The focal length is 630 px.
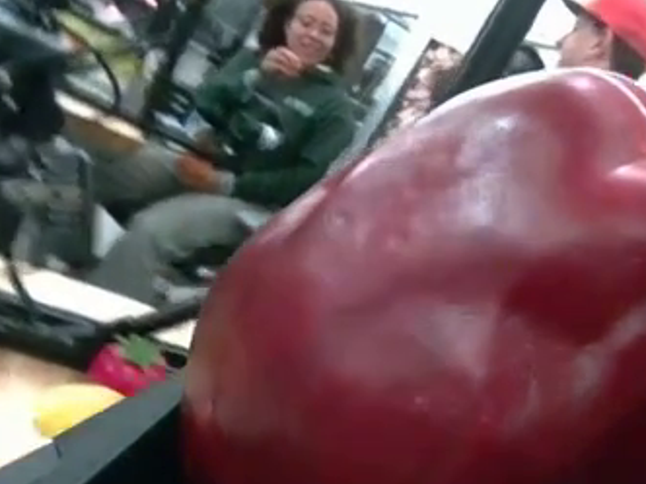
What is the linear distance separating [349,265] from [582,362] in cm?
2.4

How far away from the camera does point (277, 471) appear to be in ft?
0.204

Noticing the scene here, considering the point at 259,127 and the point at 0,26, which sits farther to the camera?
the point at 259,127

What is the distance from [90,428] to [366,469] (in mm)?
40

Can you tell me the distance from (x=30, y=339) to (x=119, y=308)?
16.5 cm

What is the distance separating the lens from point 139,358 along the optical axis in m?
0.593

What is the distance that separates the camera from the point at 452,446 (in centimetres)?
5.3

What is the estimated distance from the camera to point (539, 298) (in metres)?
0.054

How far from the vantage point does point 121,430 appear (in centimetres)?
7.9

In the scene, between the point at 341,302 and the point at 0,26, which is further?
the point at 0,26

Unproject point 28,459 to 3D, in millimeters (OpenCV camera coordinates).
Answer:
(-33, 24, 72)

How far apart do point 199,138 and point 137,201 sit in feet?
0.772

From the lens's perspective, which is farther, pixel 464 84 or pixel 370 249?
pixel 464 84

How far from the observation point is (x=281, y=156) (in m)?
1.645

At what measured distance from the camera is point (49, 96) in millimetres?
491

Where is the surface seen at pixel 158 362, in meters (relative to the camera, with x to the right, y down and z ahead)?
(-0.153, 0.114, 0.604)

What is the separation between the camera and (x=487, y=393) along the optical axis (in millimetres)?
53

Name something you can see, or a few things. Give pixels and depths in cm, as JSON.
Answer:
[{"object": "red pepper", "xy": [520, 358], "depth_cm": 5.3}]
